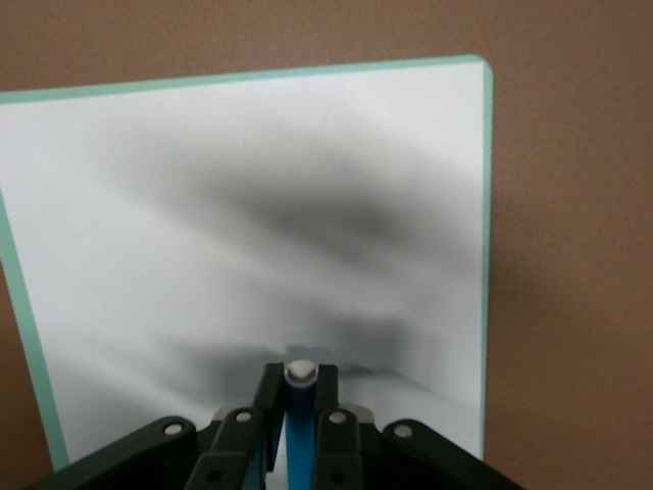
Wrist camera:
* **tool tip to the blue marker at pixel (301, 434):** 0.018 metres
